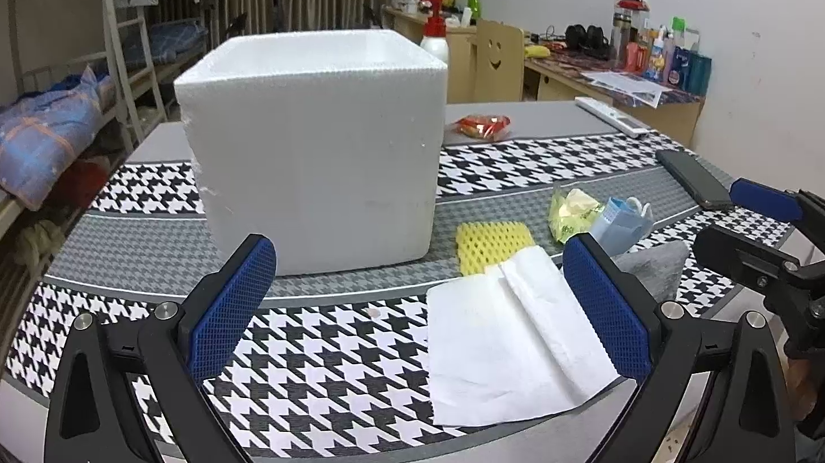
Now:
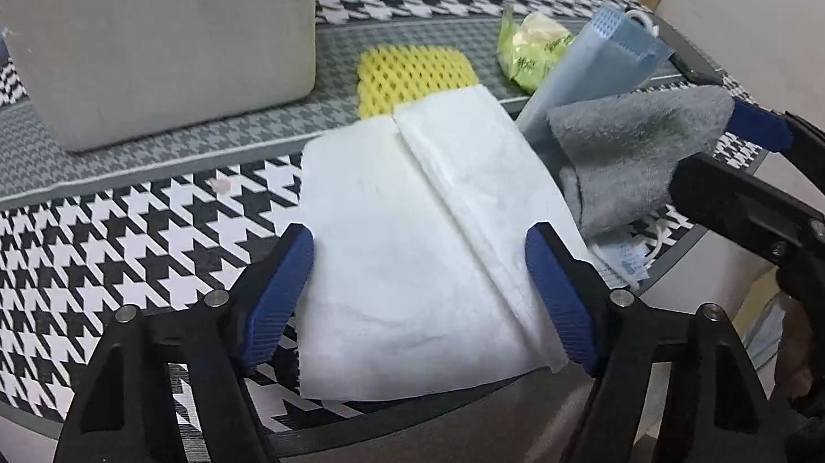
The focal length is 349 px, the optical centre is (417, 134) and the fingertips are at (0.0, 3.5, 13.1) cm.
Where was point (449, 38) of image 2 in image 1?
[515, 209]
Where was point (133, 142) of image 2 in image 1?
[295, 277]
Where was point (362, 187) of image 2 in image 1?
[467, 313]
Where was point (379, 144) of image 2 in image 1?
[477, 290]
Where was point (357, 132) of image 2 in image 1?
[462, 283]
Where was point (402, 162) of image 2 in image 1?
[492, 299]
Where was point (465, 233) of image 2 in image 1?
[536, 327]
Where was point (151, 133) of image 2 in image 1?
[311, 273]
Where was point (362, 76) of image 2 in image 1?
[460, 244]
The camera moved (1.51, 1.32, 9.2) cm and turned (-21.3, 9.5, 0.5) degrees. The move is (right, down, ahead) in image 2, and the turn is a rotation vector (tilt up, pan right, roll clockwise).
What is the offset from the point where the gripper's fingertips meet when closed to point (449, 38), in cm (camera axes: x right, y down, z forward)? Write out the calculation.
Match in image 1: (515, 209)
Lens distortion: too large to triangulate
Depth ≈ 21.7 cm
Right of the camera ≈ 2.0 cm
Down from the camera ≈ -6.2 cm
Offset = (right, down, depth) − fingertips = (2.0, -6.2, 21.7) − (0.0, 3.5, 13.1) = (2.0, -9.7, 8.6) cm
Would closing now pinch that exact spot? no
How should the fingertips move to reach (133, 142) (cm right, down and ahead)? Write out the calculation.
Match in image 1: (295, 277)
Lens distortion: too large to triangulate
Depth ≈ 12.1 cm
Right of the camera ≈ -13.1 cm
Down from the camera ≈ 0.3 cm
Offset = (right, down, depth) − fingertips = (-13.1, 0.3, 12.1) − (0.0, 3.5, 13.1) = (-13.1, -3.2, -1.0) cm
Would closing now pinch that exact spot? no
